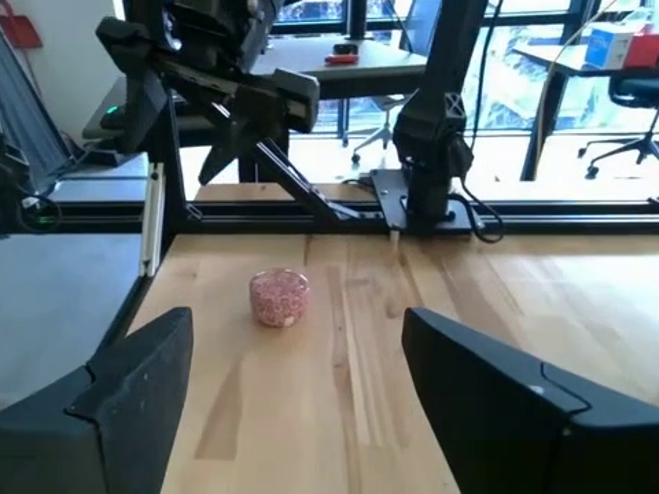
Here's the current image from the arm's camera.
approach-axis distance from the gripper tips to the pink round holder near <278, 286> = 32 centimetres
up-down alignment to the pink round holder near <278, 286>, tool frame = down by 14 centimetres
